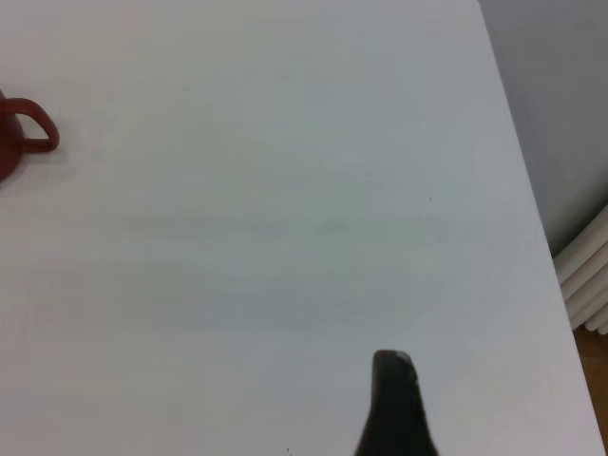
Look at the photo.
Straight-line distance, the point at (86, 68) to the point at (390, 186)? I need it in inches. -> Measured in 3D, the distance from the point at (86, 68) to the point at (390, 186) is 13.6 inches.
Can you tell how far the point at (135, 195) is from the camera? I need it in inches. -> The distance from the camera to the point at (135, 195) is 21.5 inches.
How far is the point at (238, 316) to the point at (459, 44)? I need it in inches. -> The vector from the point at (238, 316) to the point at (459, 44) has a length of 17.2 inches.
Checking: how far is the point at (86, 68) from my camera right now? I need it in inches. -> In camera coordinates, the point at (86, 68) has a depth of 24.5 inches.
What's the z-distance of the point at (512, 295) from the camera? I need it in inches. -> The point at (512, 295) appears at a camera distance of 20.8 inches.
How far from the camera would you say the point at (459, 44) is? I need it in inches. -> The distance between the camera and the point at (459, 44) comes out to 27.5 inches.
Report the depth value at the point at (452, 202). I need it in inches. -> Along the camera's viewing axis, the point at (452, 202) is 22.7 inches out.
